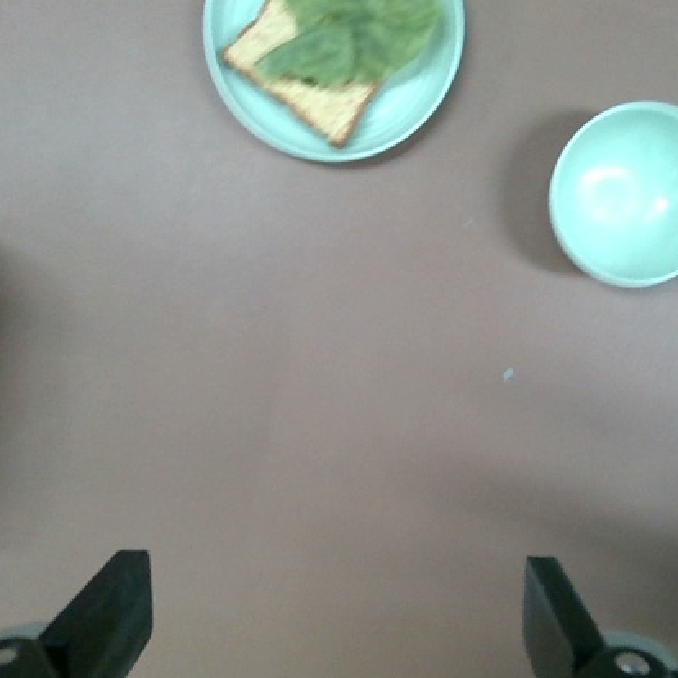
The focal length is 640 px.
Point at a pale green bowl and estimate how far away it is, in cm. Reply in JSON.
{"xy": [641, 179], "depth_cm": 51.2}
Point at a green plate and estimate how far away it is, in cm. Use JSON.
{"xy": [415, 90], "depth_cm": 50.5}
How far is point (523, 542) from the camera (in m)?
0.568
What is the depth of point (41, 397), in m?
0.548
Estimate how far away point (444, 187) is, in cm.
52.6
